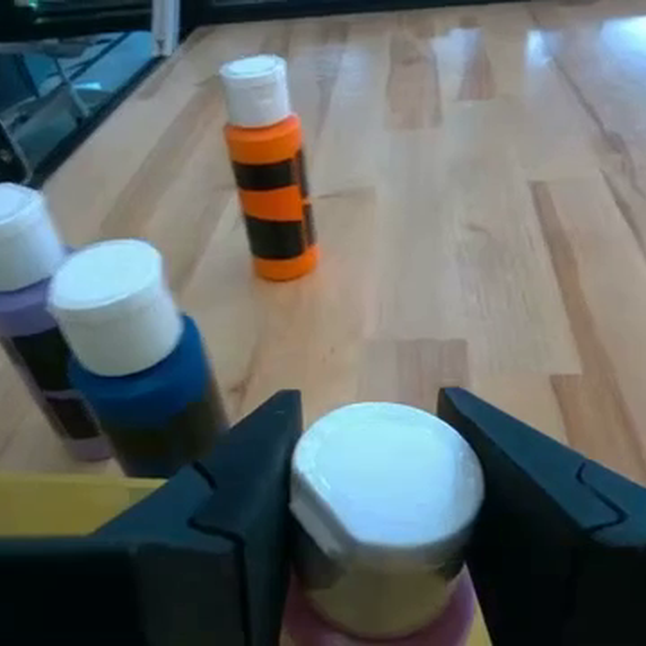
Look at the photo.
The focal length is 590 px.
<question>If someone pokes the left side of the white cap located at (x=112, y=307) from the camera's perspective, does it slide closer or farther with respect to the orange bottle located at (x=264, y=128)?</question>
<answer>closer</answer>
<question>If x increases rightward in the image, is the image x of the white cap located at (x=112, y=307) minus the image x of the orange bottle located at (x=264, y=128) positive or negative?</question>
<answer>negative</answer>
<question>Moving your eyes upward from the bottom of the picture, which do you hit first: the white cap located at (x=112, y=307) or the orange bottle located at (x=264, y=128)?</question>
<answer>the white cap</answer>
